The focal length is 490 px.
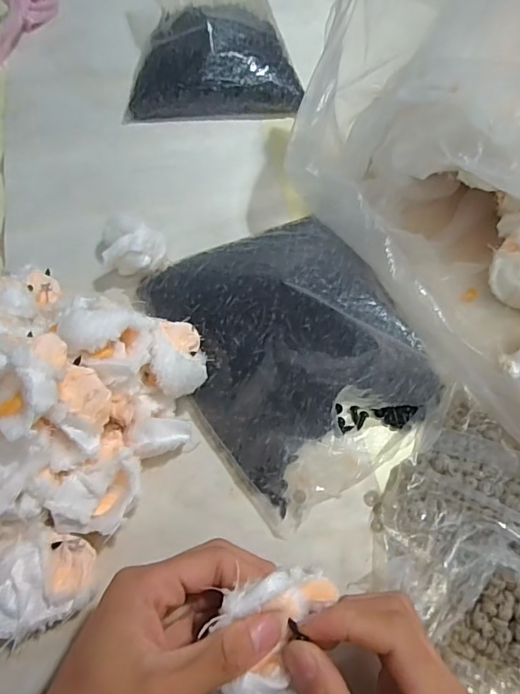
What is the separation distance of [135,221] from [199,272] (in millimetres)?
81

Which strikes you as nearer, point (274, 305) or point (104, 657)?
point (104, 657)

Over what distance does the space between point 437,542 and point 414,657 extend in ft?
0.368

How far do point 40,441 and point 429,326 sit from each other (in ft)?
0.923

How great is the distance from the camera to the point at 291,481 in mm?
345

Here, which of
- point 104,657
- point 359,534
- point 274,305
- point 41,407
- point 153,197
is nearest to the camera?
point 104,657

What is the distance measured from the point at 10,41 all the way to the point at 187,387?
531 mm

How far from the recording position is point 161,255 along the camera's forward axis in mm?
438

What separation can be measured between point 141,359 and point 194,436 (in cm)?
7.4

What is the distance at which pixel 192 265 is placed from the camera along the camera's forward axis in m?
0.417

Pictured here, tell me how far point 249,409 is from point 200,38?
1.344ft

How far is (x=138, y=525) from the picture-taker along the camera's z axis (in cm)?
33.1

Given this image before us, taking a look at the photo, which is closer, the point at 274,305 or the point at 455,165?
the point at 455,165

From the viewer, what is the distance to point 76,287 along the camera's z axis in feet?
1.429

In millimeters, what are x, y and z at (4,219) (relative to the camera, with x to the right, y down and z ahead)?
(-244, -122, 479)

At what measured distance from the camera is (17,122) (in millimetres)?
545

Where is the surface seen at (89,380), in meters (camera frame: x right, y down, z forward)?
(-0.105, 0.021, 0.305)

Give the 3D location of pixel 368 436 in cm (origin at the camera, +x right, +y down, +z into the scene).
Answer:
(8.3, 6.8, 36.6)

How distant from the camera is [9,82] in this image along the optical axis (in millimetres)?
580

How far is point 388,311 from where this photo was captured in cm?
38.2

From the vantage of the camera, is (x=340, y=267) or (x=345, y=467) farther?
(x=340, y=267)

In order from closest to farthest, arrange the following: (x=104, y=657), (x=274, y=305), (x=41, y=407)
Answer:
(x=104, y=657), (x=41, y=407), (x=274, y=305)

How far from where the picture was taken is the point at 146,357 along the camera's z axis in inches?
13.13
